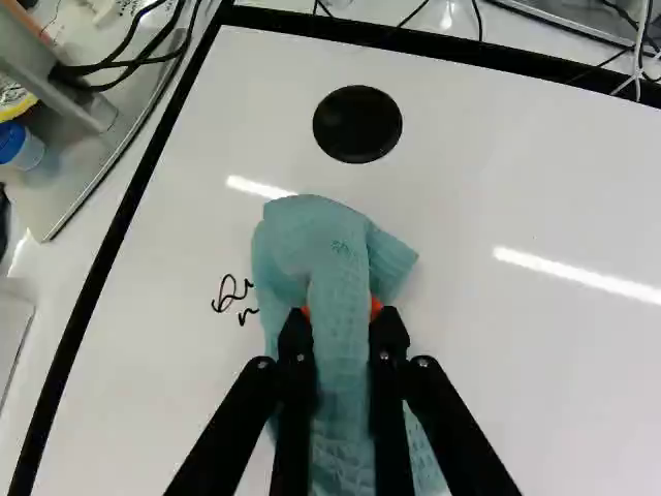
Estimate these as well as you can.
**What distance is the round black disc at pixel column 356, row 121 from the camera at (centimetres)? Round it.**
25 centimetres

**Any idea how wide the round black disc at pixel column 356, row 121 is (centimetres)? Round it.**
9 centimetres

